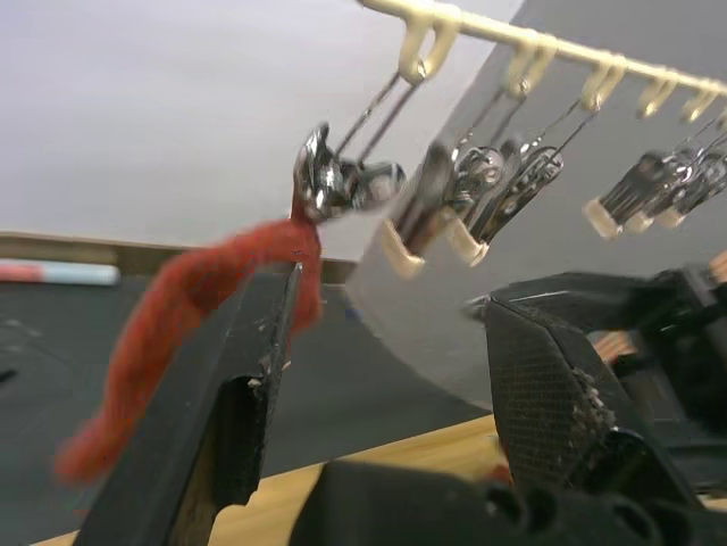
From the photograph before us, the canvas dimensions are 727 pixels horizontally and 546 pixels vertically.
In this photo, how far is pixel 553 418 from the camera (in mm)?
72

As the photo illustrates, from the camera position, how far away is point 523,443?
0.079 m

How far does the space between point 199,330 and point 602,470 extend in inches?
2.50

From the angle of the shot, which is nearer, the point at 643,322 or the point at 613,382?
the point at 613,382

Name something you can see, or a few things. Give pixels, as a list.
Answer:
- metal clip (329, 181)

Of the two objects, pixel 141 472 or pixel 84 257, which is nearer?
pixel 141 472

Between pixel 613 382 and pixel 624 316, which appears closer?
pixel 613 382

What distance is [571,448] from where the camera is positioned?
6.7cm

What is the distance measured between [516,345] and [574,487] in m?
0.028

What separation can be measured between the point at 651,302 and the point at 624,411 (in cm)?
11.1

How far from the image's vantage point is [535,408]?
7.7 cm

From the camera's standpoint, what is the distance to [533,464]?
0.247 ft

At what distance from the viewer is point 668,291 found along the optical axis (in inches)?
6.07

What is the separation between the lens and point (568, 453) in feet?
0.223

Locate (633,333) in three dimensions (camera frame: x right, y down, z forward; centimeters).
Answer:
(9.7, 2.2, 16.0)

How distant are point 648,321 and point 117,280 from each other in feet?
3.385

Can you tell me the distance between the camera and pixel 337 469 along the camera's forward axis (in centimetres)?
5.5

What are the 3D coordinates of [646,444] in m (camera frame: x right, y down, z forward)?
(0.039, 0.024, 0.061)
